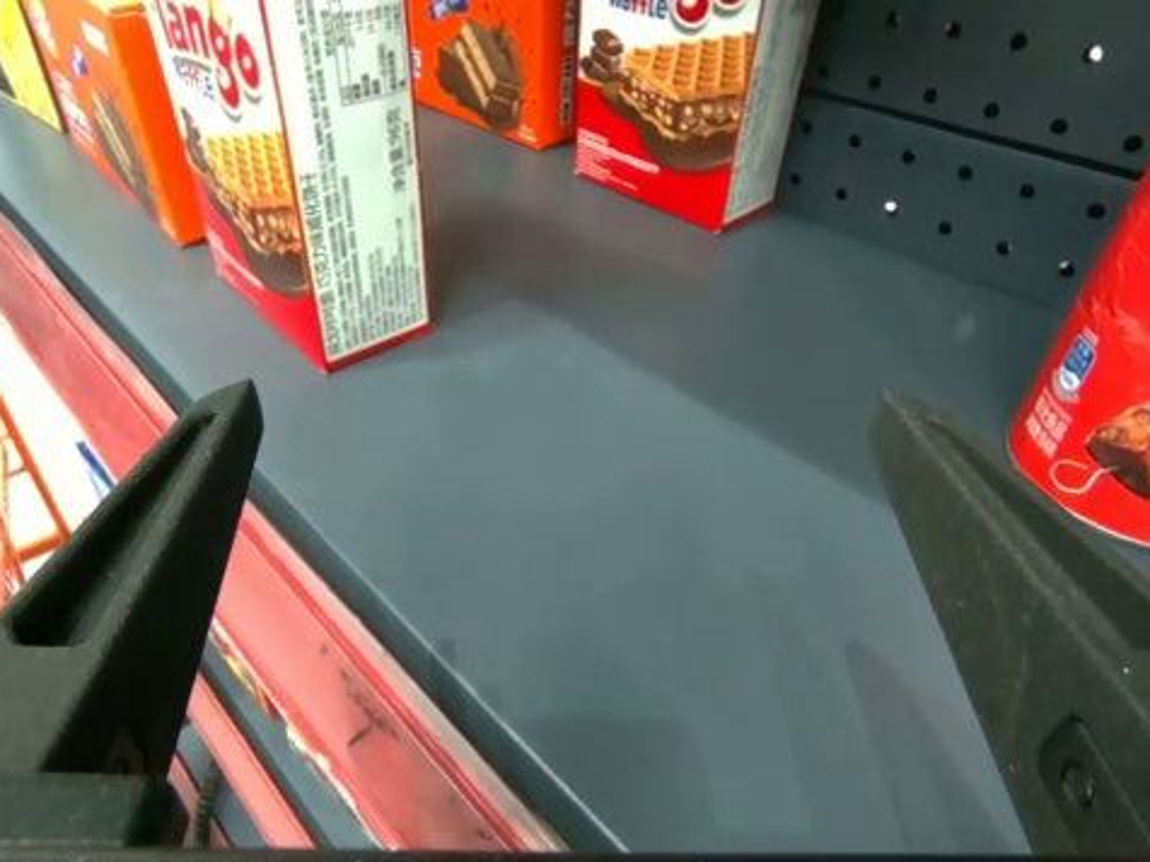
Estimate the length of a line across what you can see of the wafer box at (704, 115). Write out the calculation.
True span ≈ 10.6 cm
Edges: (578, 115), (791, 115)
Apparent span = 791 − 578 = 213 px
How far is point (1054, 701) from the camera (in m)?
0.08
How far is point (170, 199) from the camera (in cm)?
37.0
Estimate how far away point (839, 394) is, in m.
0.28
